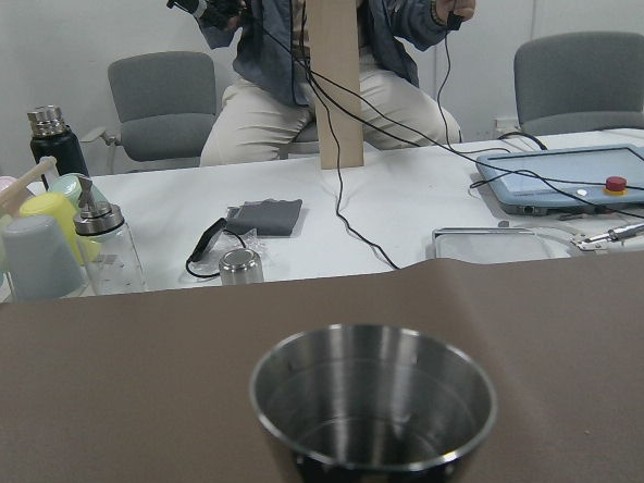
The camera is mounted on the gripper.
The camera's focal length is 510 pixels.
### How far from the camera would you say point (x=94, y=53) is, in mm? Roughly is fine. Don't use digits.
Two thousand one hundred thirty millimetres.

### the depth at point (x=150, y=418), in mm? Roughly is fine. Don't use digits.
Three hundred sixty-six millimetres.

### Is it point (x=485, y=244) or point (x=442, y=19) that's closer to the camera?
Point (x=485, y=244).

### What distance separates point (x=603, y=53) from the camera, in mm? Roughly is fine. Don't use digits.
One thousand six hundred millimetres.

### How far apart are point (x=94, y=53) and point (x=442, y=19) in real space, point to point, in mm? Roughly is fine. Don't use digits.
One thousand five hundred fifty-five millimetres.

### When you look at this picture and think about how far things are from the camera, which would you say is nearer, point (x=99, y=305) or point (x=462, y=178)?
Point (x=99, y=305).

